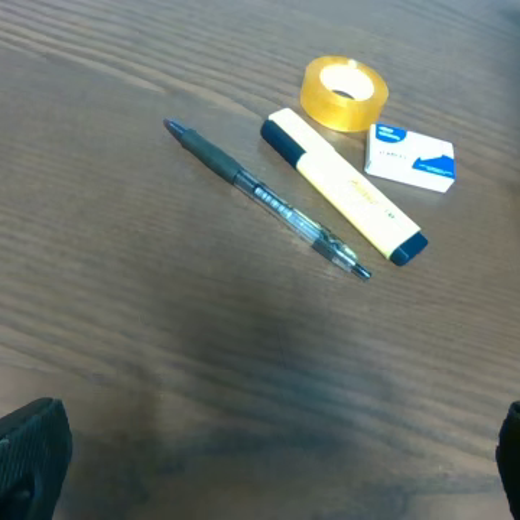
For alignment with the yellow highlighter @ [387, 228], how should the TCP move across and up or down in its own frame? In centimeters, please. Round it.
Right: 6 centimeters; down: 2 centimeters.

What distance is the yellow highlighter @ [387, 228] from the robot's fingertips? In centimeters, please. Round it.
About 17 centimeters.

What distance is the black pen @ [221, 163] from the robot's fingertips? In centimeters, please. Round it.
About 18 centimeters.

